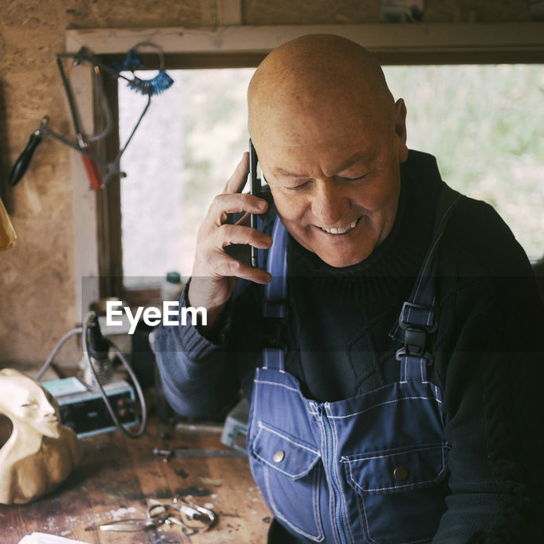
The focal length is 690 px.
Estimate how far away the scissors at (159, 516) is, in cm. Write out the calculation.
Edge pixels: (100, 524), (211, 527)
Real size across the view ≈ 23.2 cm
Size in the image = √((211 − 100)² + (527 − 524)²) = 111 px
Depth = focal length × real size ÷ size in the image = 690 × 23.2 ÷ 111 = 144.2 cm
